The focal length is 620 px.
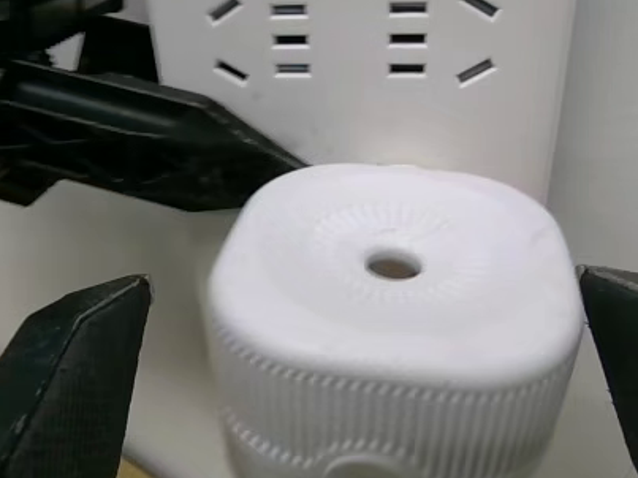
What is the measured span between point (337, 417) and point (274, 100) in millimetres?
79

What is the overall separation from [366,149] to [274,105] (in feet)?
0.07

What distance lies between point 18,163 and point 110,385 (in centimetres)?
8.5

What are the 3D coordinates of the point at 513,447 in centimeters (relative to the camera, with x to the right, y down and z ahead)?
(2.7, 2.9, 8.6)

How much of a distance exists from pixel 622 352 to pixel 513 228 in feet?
0.10

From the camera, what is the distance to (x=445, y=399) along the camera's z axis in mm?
81

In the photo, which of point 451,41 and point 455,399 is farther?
point 451,41

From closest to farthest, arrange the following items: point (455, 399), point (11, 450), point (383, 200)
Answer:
point (11, 450)
point (455, 399)
point (383, 200)

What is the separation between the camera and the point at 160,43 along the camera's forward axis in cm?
14.1

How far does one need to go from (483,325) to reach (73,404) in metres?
0.06

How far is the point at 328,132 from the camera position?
13.9 cm

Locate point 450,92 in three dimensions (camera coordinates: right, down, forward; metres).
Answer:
(0.028, -0.031, 0.131)

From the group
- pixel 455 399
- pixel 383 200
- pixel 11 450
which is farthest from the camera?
pixel 383 200

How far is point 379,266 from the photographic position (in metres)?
0.11

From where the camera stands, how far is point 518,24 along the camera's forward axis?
0.401 ft

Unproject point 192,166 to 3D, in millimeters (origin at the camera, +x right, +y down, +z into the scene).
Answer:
(-28, -16, 136)

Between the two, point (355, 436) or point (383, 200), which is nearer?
point (355, 436)

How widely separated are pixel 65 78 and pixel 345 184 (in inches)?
2.77

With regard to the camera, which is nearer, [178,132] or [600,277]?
[600,277]

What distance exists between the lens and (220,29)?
13.4 cm

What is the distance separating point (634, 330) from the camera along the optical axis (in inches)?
3.32

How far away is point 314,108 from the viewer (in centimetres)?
13.7

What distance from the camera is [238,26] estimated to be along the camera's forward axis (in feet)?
0.43
